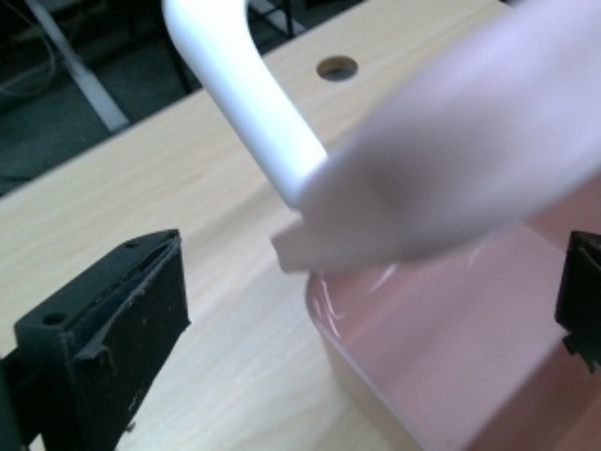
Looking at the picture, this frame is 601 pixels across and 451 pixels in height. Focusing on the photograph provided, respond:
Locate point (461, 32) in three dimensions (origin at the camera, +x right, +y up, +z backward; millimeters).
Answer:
(202, 242, -494)

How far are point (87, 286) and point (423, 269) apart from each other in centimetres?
29.5

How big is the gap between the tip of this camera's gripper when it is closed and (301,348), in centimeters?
21.6

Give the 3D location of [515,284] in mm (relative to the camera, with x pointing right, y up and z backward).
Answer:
(173, -48, -312)

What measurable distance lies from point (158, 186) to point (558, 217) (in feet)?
1.19

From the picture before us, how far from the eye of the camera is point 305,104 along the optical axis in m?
0.46

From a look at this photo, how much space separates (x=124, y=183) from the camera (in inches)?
16.74

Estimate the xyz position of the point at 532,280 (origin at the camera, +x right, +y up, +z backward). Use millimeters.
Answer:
(187, -45, -312)

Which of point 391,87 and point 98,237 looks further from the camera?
point 391,87

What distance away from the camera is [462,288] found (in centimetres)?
31.7

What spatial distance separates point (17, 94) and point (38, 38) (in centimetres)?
26.7

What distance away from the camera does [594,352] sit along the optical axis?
0.07 meters

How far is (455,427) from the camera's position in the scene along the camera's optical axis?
0.27 metres

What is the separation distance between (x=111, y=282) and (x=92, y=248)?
0.35 metres

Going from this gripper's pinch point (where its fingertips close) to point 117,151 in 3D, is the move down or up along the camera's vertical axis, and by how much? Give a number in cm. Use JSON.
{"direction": "up", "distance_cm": 8.7}

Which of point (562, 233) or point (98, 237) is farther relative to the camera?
point (98, 237)

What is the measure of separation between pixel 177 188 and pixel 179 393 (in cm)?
19.4

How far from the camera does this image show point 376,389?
0.17 m

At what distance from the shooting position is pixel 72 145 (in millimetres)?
1410

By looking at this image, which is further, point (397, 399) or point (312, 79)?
point (312, 79)

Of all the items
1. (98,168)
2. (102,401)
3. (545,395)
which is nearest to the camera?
(102,401)

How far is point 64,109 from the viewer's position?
1.51 meters

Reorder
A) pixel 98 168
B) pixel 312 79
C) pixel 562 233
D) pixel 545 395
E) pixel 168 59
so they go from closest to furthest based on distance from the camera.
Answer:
pixel 545 395 < pixel 562 233 < pixel 98 168 < pixel 312 79 < pixel 168 59

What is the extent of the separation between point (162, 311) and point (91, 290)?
1.7cm

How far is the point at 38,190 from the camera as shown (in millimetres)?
435

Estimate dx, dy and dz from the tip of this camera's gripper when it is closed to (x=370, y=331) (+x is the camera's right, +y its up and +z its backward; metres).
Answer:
(0.035, -0.074, -0.196)

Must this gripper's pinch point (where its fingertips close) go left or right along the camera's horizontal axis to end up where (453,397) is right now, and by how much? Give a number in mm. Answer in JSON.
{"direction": "right", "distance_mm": 88}
